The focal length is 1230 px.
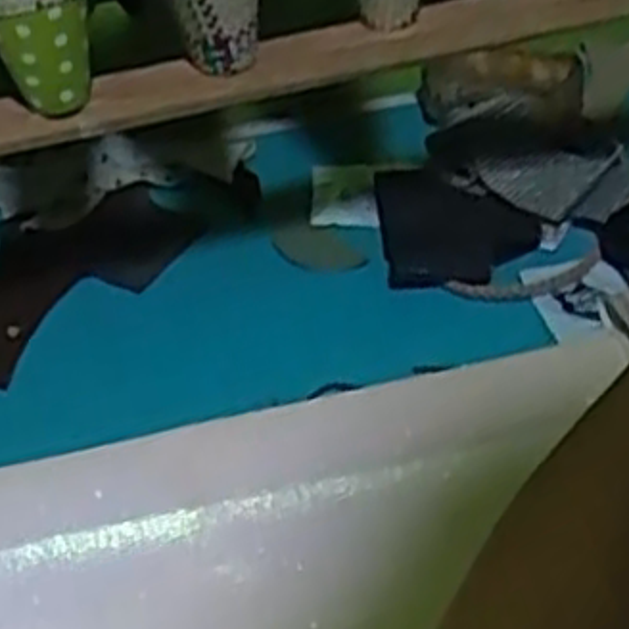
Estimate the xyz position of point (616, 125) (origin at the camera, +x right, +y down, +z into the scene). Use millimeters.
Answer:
(243, -152, 1008)

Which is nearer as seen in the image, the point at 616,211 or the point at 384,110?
the point at 616,211

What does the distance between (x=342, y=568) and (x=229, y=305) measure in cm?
35.8

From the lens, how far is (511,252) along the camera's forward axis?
0.91 meters

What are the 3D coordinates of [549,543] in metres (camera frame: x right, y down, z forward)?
(0.069, 0.067, 0.365)

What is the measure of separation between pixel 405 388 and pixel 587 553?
304 millimetres

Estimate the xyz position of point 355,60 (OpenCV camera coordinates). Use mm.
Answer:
(24, -147, 714)

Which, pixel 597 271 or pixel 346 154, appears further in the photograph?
pixel 346 154

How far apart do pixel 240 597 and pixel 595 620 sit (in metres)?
0.26

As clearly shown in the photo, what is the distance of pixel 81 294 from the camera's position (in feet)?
3.04

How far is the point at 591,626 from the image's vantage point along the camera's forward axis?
353mm

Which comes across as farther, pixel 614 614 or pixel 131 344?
pixel 131 344

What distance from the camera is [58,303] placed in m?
0.92

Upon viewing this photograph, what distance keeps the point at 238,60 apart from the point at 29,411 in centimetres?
31.6

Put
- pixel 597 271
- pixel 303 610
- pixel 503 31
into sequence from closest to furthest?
pixel 303 610 < pixel 503 31 < pixel 597 271

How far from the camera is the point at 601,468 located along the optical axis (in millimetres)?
371

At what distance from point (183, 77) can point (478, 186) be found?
323 mm

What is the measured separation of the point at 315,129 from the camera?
1053 millimetres

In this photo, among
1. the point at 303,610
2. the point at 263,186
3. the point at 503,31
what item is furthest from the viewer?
the point at 263,186

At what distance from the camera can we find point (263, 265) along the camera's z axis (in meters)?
0.94

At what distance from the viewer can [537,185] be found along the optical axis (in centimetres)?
93.7

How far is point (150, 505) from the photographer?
0.61m

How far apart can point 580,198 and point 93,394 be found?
0.39 m
